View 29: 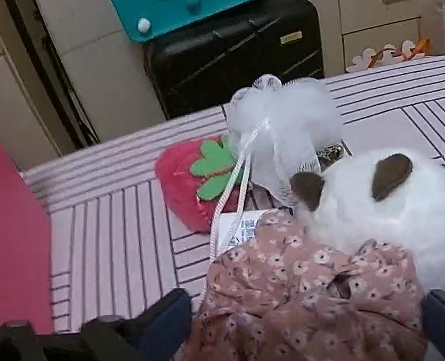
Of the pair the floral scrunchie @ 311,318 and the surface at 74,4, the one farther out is the surface at 74,4.
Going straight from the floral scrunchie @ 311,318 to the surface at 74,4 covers 935 millimeters.
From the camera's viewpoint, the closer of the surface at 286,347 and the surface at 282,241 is the surface at 286,347.
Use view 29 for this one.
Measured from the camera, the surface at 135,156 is 328 millimeters away.
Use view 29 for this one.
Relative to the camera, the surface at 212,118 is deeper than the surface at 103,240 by 66 millimeters.
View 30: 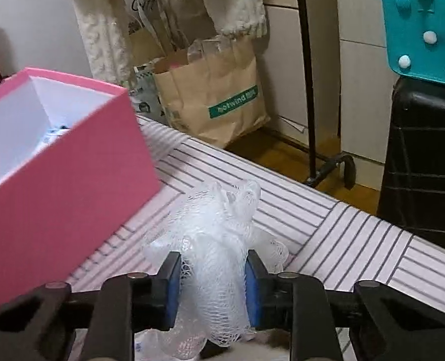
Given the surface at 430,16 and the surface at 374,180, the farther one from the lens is the surface at 374,180.
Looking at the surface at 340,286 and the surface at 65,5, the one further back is the surface at 65,5.
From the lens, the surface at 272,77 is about 1292 millimeters away.
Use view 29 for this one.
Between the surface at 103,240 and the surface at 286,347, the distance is 176 millimeters.
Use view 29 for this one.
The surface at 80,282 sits 252 millimeters from the camera.
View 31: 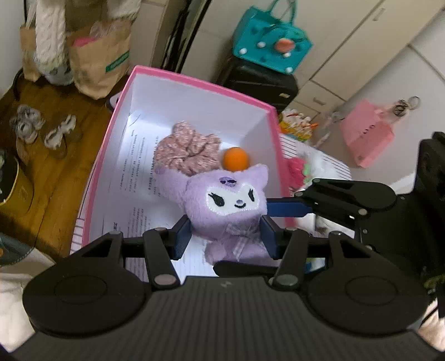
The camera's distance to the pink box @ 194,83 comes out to 250 millimeters.
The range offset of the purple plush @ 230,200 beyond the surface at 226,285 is 99 millimeters.
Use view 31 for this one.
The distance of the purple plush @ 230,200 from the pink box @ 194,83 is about 171 millimeters.
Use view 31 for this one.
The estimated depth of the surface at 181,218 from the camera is 147 millimeters.
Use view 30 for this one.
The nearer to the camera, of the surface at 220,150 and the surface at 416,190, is the surface at 220,150.
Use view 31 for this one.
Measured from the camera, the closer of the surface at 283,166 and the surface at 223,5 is the surface at 283,166.
